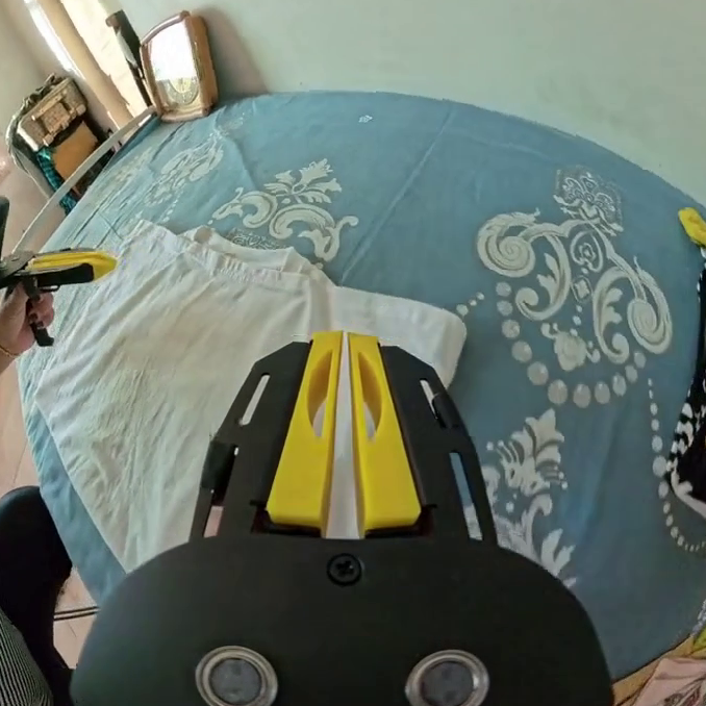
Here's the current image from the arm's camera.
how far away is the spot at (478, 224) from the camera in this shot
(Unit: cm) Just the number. 33.1
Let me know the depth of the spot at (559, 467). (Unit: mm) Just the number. 215
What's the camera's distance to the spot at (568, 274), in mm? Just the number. 283
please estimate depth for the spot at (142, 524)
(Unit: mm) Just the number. 261
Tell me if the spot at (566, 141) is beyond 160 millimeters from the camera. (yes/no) yes
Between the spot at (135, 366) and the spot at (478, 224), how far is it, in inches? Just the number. 20.0
